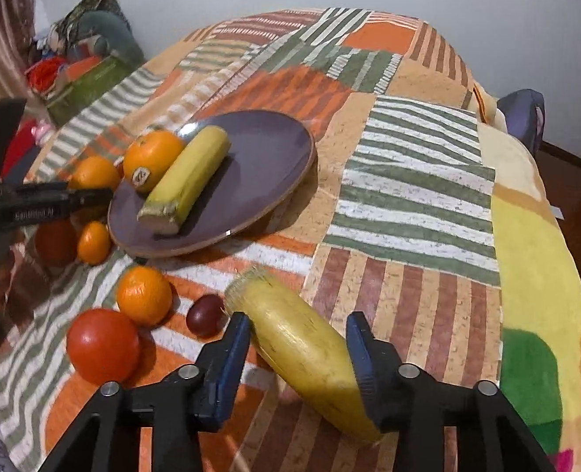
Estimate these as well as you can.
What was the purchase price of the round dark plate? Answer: The purchase price of the plate cannot be determined from the photo.
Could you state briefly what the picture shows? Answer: The picture shows black gripper fingers positioned around a yellow-green elongated item on a patterned tablecloth, with a dark plate and various fruit-like items nearby.
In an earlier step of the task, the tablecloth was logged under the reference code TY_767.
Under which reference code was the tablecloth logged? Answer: The tablecloth was logged under the reference code TY_767.
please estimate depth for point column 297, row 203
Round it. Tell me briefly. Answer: 20 centimeters from the camera.
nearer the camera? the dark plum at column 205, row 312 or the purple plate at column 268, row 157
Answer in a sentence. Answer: The dark plum sits closer.
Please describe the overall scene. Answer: A table is covered with a patterned cloth featuring striped patches in orange, brown, green and white. A dark round plate holds a yellow-green elongated item and an orange fruit, while further fruit-like items in orange, red and dark red lie on the cloth. Black gripper fingers extend into the view from the bottom edge, near a large yellow-green elongated item.
